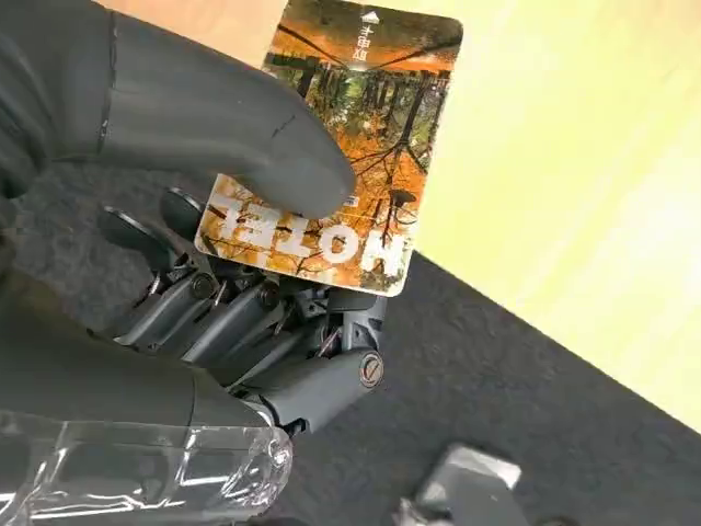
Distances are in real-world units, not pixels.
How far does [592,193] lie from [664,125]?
2.12 inches

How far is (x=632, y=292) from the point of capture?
0.283 m

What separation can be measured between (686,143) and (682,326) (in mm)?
117

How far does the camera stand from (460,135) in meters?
0.225

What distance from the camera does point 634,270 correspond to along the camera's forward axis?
10.98 inches

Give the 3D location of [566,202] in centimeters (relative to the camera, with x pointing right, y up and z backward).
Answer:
(11.4, 3.2, -25.2)

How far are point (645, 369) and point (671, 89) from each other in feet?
0.560

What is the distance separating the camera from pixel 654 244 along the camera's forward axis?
0.278 m

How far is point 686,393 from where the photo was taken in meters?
0.323

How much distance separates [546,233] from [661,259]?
0.281 feet

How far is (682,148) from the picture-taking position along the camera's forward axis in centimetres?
26.3

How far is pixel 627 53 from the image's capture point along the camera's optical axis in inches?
9.35

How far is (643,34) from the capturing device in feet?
0.779

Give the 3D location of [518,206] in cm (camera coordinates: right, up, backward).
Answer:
(8.6, 2.9, -24.5)

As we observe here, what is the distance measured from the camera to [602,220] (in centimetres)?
26.2

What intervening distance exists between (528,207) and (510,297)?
0.050 meters

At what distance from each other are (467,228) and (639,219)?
0.357 feet

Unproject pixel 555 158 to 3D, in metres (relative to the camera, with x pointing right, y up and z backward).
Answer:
(0.105, 0.053, -0.243)
